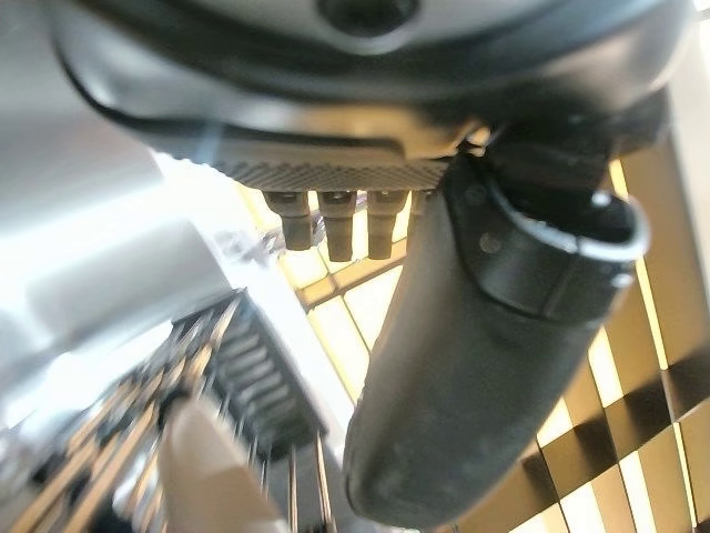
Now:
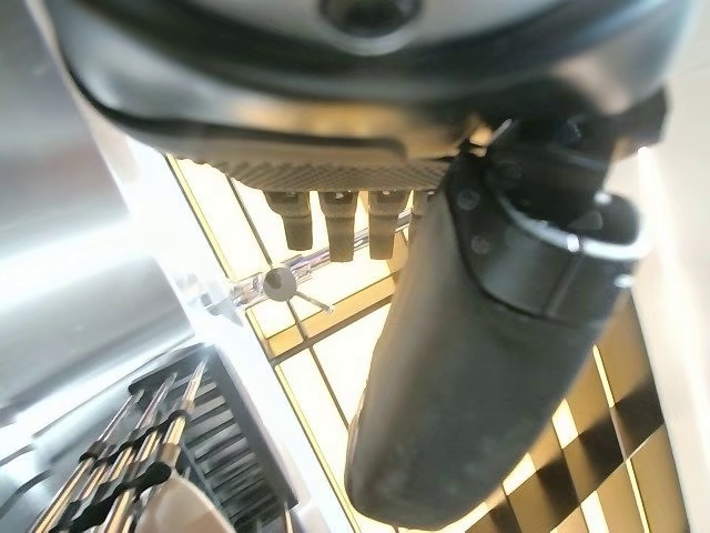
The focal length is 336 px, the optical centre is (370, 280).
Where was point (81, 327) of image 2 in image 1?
[129, 272]
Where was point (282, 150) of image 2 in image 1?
on the gripper
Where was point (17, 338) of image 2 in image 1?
[76, 282]
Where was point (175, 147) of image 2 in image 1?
on the gripper
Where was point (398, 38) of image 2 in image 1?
on the gripper
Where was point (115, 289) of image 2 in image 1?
[155, 237]
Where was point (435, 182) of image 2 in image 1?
on the gripper
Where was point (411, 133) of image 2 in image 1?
on the gripper
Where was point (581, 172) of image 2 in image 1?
on the gripper
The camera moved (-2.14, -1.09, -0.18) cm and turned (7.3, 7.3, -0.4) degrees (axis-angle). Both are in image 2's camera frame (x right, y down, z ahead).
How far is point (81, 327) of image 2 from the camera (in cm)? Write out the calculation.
In image 1: (129, 272)
Lens distortion: small
Without the rotation = (129, 272) rotated by (-7.3, -7.3, 0.4) degrees = (56, 314)
Disparity in x = 56 − 81 = -25 px
Pixels from centre = 56 − 370 = -314 px
Depth = (focal length × move right − pixels from centre × move ahead) / disparity = (336 × (-2.14) − (-314) × (-0.18)) / (-25) = (-719.04 − 56.52) / (-25) = -775.56 / (-25) = 31.0 cm
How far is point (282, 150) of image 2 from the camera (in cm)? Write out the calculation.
In image 1: it moves with the camera, so can't triangulate
Estimated depth ≈ 5.9 cm
